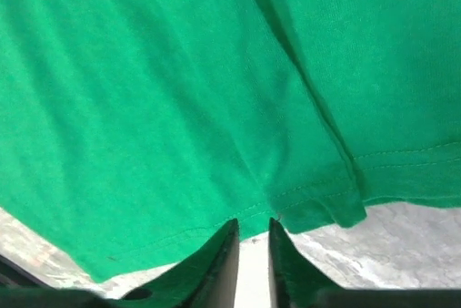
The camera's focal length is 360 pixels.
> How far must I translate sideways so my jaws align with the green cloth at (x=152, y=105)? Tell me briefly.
Roughly 1.8 in left.
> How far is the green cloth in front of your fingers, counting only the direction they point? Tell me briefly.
About 1.9 in.
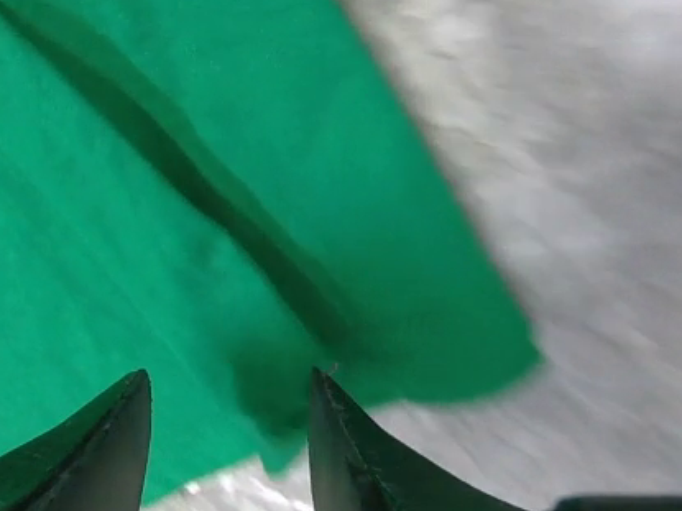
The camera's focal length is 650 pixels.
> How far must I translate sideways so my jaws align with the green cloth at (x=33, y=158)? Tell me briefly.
Roughly 2.0 in left.
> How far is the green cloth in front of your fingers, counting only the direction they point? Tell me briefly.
About 2.2 in.
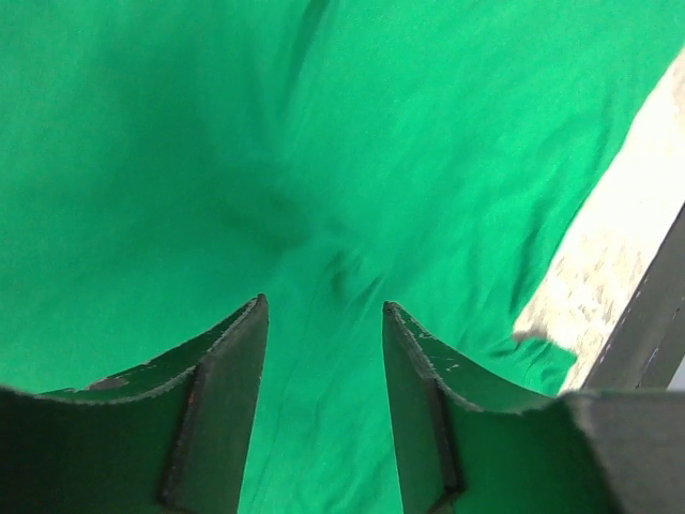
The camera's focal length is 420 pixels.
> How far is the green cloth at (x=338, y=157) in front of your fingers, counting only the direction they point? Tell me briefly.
About 3.6 in.
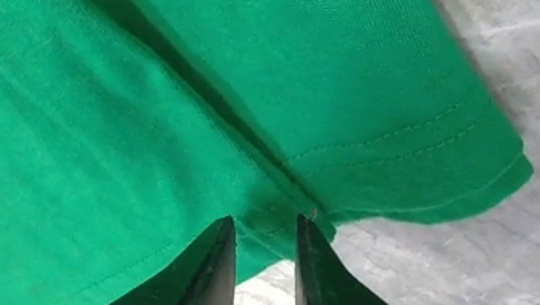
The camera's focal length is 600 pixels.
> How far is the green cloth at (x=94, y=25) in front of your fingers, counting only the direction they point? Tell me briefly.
About 1.1 in.
